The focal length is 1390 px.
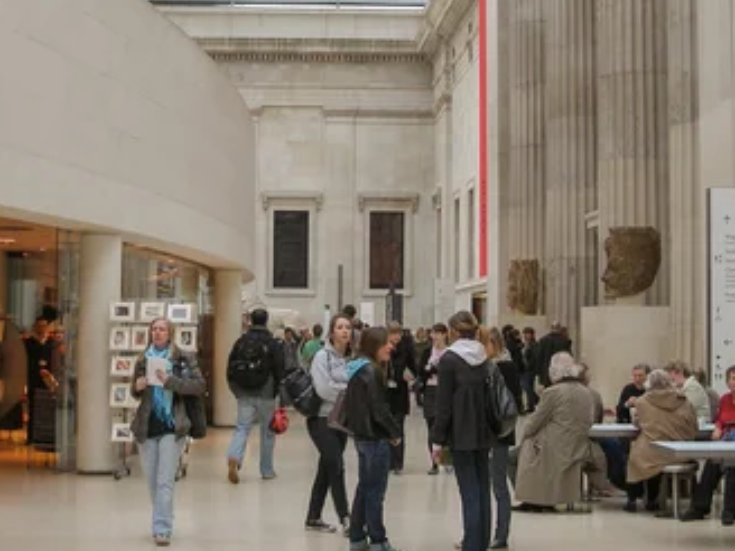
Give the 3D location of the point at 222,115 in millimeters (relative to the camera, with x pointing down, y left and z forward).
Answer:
(-2647, 2387, 22784)

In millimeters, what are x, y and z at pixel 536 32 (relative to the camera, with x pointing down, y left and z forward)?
(-5949, -4130, 34093)

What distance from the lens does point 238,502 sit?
1419 cm

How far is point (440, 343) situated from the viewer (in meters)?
16.9

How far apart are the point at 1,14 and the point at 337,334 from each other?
4.51 metres

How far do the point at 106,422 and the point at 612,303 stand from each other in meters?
10.3

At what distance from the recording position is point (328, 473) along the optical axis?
1200cm

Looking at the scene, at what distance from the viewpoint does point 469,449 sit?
10.4 m

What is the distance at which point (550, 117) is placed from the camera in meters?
30.9

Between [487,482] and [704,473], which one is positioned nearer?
[487,482]

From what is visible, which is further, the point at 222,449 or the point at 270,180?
the point at 270,180

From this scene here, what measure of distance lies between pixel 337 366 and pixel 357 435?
1.71m

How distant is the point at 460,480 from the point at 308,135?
45684mm

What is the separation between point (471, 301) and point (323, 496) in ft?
107

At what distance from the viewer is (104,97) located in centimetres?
1577

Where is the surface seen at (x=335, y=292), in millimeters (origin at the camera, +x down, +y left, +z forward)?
(668, 1308, 55648)

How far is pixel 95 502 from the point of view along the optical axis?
13.7m

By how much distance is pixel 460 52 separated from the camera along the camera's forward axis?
4851cm

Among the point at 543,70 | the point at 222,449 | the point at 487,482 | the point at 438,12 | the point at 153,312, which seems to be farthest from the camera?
the point at 438,12

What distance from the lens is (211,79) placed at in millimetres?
21482

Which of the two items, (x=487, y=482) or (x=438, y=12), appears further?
(x=438, y=12)

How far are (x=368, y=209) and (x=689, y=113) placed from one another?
3614 cm

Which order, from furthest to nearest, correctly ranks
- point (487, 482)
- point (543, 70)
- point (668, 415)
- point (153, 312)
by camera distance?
point (543, 70) > point (153, 312) > point (668, 415) > point (487, 482)
